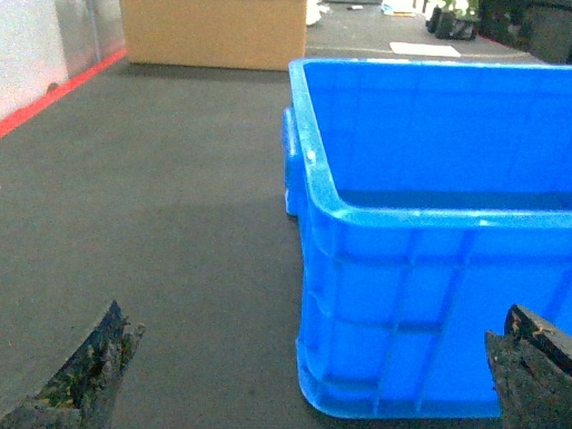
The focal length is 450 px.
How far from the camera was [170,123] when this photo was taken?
823 mm

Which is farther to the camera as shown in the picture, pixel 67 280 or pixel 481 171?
pixel 481 171

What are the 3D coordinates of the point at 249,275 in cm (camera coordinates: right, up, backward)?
(-3.6, -6.1, -44.4)

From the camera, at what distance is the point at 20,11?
875 mm

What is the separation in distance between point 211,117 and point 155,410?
632 millimetres

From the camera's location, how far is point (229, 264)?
0.457 meters

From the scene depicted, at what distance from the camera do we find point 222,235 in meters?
0.503

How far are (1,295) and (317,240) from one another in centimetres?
32.7

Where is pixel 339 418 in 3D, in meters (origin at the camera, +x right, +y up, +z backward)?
(0.038, -0.143, -0.315)

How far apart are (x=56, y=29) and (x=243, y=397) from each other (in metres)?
0.995

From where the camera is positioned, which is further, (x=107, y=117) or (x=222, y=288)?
(x=107, y=117)

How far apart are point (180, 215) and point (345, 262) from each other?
33.3cm

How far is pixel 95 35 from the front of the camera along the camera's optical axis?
1199 mm

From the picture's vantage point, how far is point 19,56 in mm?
876

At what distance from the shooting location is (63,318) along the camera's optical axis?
0.388m

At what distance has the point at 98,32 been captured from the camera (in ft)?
4.012

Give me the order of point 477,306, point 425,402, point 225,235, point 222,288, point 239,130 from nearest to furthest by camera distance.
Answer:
1. point 477,306
2. point 425,402
3. point 222,288
4. point 225,235
5. point 239,130

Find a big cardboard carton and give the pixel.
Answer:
(211, 8)
